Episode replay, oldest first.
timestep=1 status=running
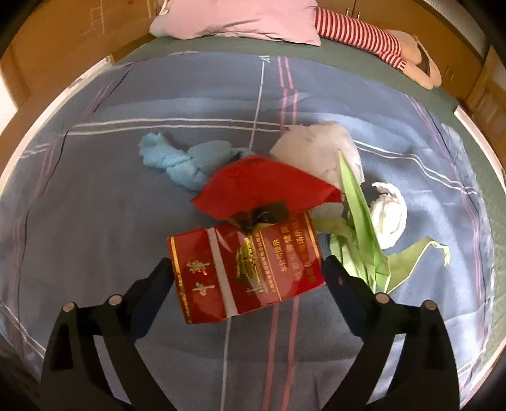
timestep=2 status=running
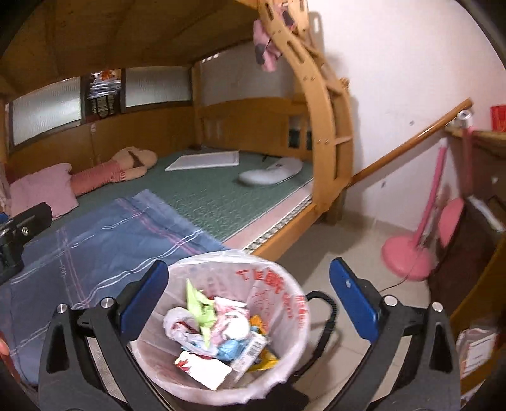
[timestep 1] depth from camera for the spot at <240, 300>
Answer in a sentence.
Its depth is about 10.0 cm.

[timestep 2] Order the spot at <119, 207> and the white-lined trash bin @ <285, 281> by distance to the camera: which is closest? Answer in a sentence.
The white-lined trash bin @ <285, 281> is the nearer one.

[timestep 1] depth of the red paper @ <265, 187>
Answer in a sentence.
I'd estimate 10.5 cm.

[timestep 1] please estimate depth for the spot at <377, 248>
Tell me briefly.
10.0 cm, roughly.

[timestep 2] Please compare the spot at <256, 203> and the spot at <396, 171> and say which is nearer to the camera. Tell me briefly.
The spot at <256, 203>, it seems.

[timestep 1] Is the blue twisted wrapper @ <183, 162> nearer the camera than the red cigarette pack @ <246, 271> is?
No

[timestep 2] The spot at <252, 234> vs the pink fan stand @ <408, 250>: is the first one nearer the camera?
Yes

